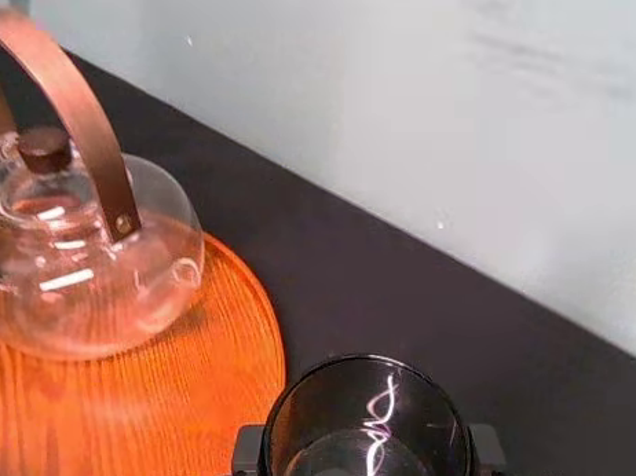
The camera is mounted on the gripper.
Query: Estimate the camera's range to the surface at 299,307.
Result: It's about 38.0 cm away.
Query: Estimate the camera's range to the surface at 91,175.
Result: It's about 26.4 cm away.
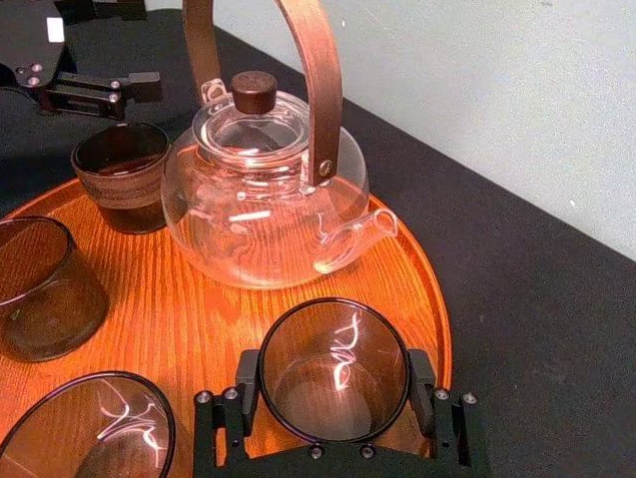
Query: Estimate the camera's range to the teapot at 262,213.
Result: It's about 23.0 cm away.
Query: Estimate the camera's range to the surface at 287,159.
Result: It's about 22.6 cm away.
